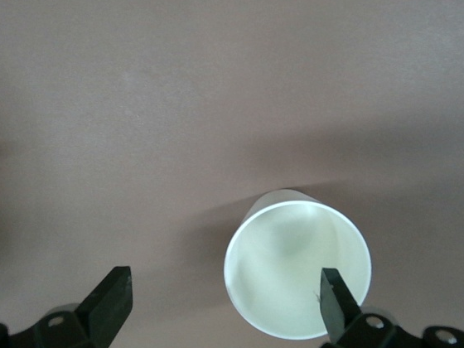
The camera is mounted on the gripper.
From the end effector fingertips to the cup @ 290,235 it is 95 mm.
